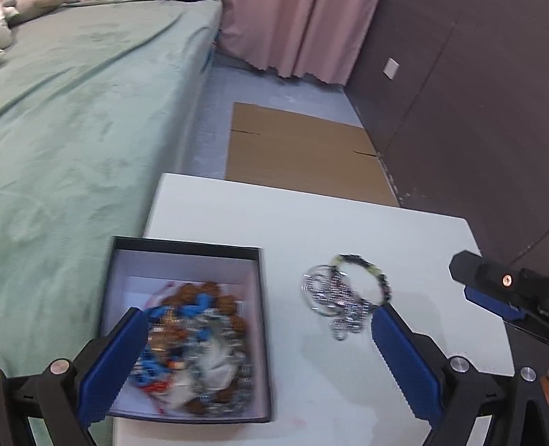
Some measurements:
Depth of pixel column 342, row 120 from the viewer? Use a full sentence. Seen from the camera, pixel column 342, row 120 lies at a depth of 55.8 inches.
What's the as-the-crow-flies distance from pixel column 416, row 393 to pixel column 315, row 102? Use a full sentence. The 3D distance between pixel column 416, row 393 and pixel column 315, row 102 comes to 62.7 inches.
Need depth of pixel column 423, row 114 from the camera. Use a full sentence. Along the camera's viewing axis, pixel column 423, row 114 is 37.4 inches out.
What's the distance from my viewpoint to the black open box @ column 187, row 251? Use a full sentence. The camera is separated from the black open box @ column 187, row 251 by 7.5 inches.
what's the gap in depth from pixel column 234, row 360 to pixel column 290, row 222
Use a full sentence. Compared with pixel column 234, row 360, pixel column 290, row 222 is farther from the lens by 4.9 inches.
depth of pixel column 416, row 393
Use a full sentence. The scene depth at pixel column 416, row 393 is 2.7 inches.
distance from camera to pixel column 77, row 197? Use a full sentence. The camera sees pixel column 77, row 197 at a depth of 9.8 inches.
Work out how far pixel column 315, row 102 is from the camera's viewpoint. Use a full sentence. Pixel column 315, row 102 appears at a camera distance of 57.9 inches.
